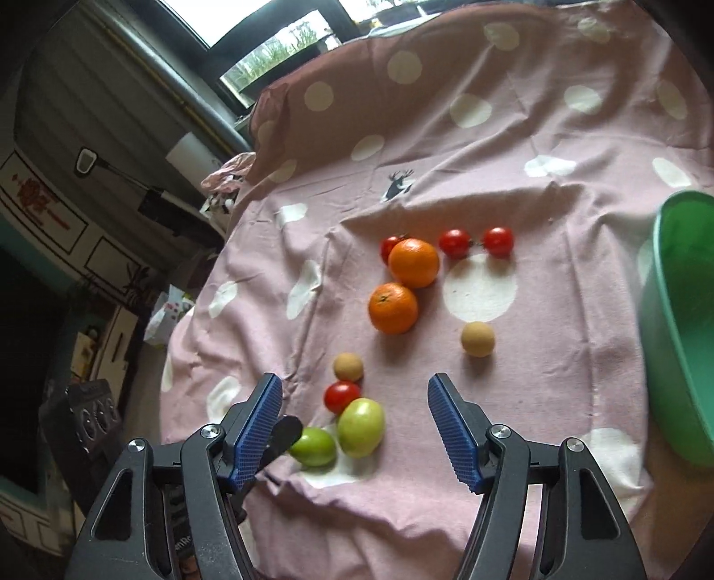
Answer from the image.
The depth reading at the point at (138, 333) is 157.0 cm.
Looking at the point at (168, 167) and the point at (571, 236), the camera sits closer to the point at (571, 236).
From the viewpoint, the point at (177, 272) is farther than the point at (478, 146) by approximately 154.2 cm.
